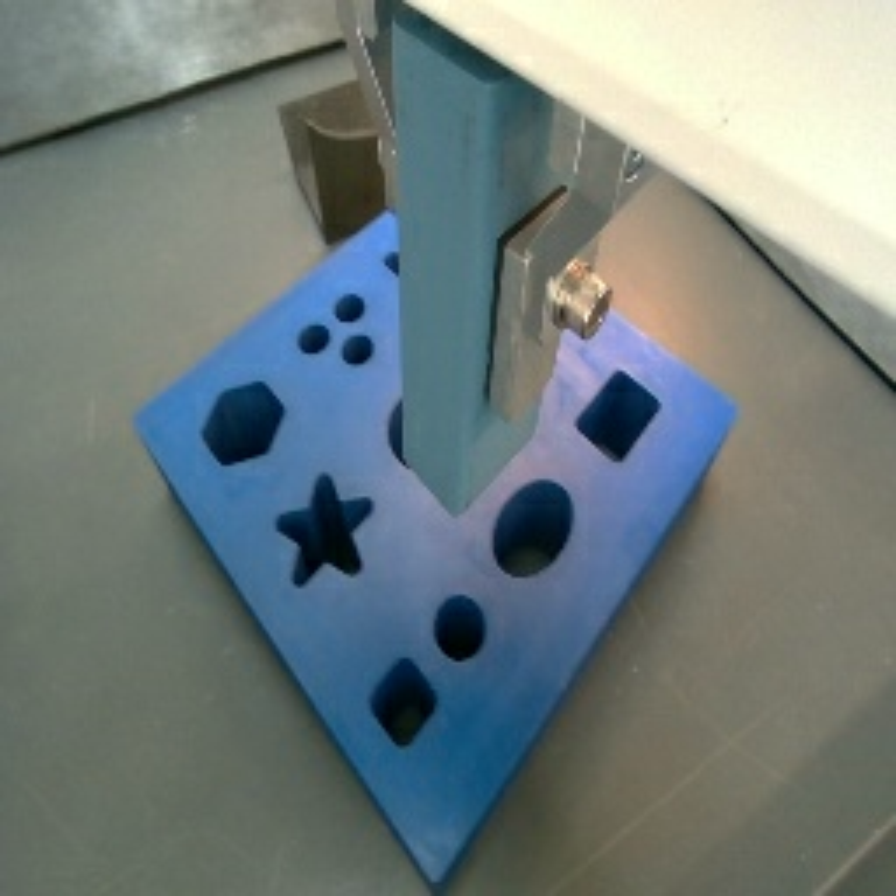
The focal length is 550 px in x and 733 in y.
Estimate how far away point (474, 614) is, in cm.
24.5
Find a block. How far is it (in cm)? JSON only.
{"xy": [435, 649], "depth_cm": 23.1}
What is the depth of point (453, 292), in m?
0.13
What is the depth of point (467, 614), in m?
0.25
